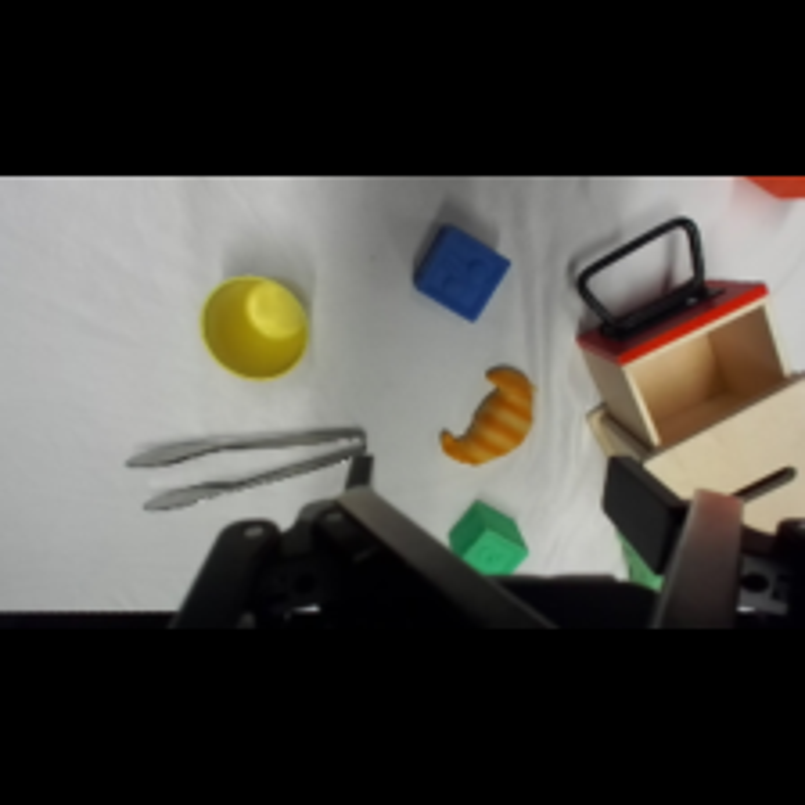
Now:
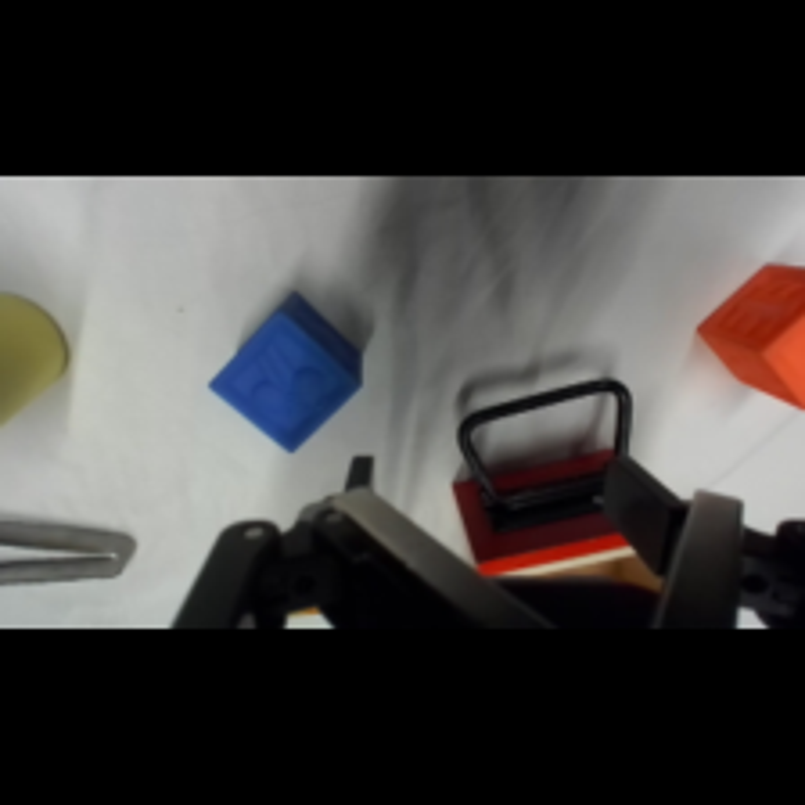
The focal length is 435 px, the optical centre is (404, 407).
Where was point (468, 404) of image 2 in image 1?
[576, 269]
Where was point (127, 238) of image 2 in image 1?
[336, 218]
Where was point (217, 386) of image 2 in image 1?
[421, 287]
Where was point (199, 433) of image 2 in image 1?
[396, 341]
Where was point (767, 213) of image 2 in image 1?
out of view
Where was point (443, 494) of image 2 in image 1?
[570, 347]
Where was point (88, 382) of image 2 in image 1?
[323, 323]
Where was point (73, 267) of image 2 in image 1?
[307, 247]
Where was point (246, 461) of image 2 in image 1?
[429, 355]
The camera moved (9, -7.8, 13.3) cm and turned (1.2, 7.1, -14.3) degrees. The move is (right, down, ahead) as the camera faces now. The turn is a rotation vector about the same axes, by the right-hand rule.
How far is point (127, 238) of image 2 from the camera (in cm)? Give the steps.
Match in image 1: (336, 218)
Lens distortion: small
Corrected for the turn = (336, 218) rotated by (-1.2, -7.1, 14.3) degrees = (330, 207)
Disparity in x = 330 − 127 = 203 px
Pixels from centre = 330 − 404 = -74 px
Depth = (focal length × move right − pixels from centre × move ahead) / disparity = (435 × 9 − (-74) × 13.3) / 203 = (3915 − (-984.2)) / 203 = 4899.2 / 203 = 24.1 cm
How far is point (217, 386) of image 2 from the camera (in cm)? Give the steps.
Match in image 1: (421, 287)
Lens distortion: small
Corrected for the turn = (421, 287) rotated by (-1.2, -7.1, 14.3) degrees = (395, 298)
Disparity in x = 395 − 217 = 178 px
Pixels from centre = 395 − 404 = -9 px
Depth = (focal length × move right − pixels from centre × move ahead) / disparity = (435 × 9 − (-9) × 13.3) / 178 = (3915 − (-119.7)) / 178 = 4034.7 / 178 = 22.7 cm
